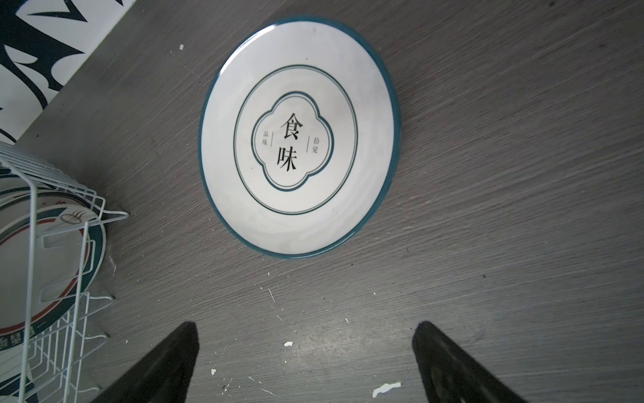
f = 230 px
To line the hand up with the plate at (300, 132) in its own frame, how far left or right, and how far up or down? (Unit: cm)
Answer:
1.2 cm left, 4.6 cm up
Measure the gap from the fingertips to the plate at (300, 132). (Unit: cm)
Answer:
17.6 cm
